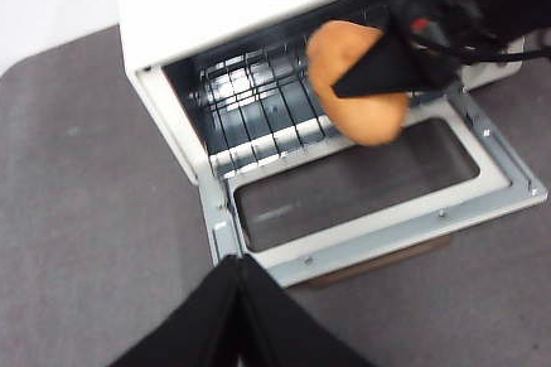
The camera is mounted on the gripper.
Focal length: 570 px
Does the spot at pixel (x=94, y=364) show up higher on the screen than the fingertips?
no
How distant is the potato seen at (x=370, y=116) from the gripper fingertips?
14.9 inches
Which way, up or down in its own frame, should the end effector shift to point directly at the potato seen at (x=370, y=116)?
down
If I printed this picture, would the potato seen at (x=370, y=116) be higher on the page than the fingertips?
yes
